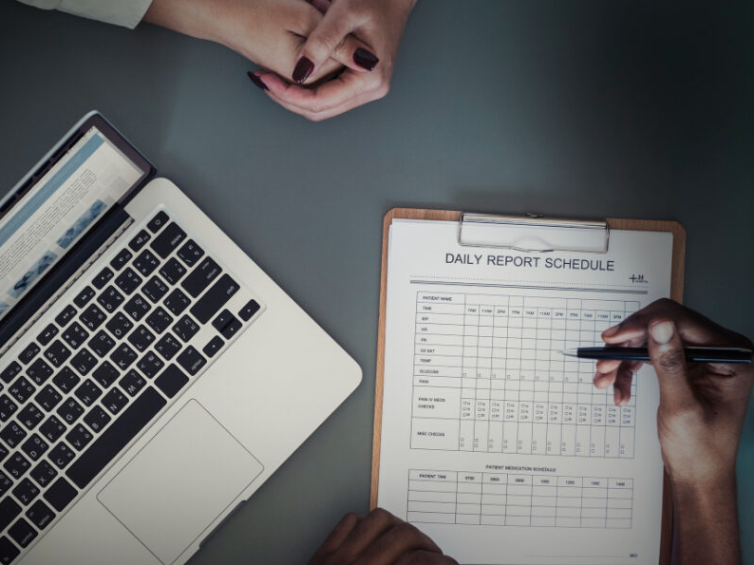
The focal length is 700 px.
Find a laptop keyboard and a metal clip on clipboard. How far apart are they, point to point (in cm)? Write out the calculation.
Laptop keyboard: at (82, 387), depth ~ 50.8 cm
Metal clip on clipboard: at (535, 234), depth ~ 54.5 cm
Difference across the image ~ 35.8 cm
Depth difference = 54.5 - 50.8 = 3.7 cm
Distance = sqrt(difference across the image**2 + depth difference**2) = sqrt(35.8**2 + 3.7**2) = 36.0 cm
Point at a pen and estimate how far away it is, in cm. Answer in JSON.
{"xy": [644, 354], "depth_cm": 51.1}
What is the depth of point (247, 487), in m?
0.520
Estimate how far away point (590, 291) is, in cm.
54.8
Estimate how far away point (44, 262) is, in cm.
51.5
